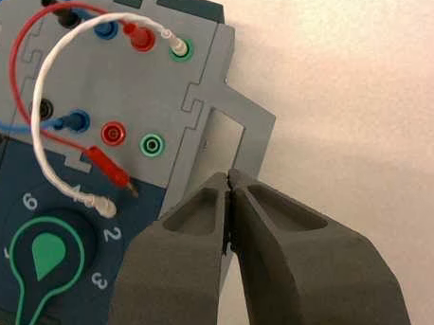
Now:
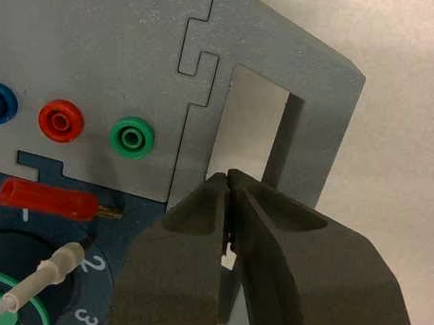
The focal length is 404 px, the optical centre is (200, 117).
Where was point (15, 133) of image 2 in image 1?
[85, 139]
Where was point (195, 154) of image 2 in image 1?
[186, 157]
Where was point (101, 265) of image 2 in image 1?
[118, 235]
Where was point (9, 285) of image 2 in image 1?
[66, 228]
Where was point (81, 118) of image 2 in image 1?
[125, 132]
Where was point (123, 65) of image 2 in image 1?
[153, 104]
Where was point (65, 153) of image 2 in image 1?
[112, 152]
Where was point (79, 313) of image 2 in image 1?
[95, 276]
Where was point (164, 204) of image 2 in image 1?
[165, 189]
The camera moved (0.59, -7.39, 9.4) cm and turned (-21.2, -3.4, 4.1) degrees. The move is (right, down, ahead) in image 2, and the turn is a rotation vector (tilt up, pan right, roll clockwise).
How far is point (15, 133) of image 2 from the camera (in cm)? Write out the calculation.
In image 1: (85, 139)
Lens distortion: small
Without the rotation = (85, 139) rotated by (21.2, 3.4, -4.1) degrees = (102, -6)
Parallax in y = -6 - 133 = -139 px
Pixels from centre = -6 - 117 = -123 px
Depth = (focal length * move down - pixels from centre * move ahead) / parallax = (404 * (-7.39) - (-123) * 9.4) / (-139) = (-2985.56 - (-1156.2)) / (-139) = -1829.36 / (-139) = 13.2 cm
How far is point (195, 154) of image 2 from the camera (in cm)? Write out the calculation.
In image 1: (186, 157)
Lens distortion: small
Without the rotation = (186, 157) rotated by (21.2, 3.4, -4.1) degrees = (208, 5)
Parallax in y = 5 - 154 = -149 px
Pixels from centre = 5 - 117 = -112 px
Depth = (focal length * move down - pixels from centre * move ahead) / parallax = (404 * (-7.39) - (-112) * 9.4) / (-149) = (-2985.56 - (-1052.8)) / (-149) = -1932.76 / (-149) = 13.0 cm
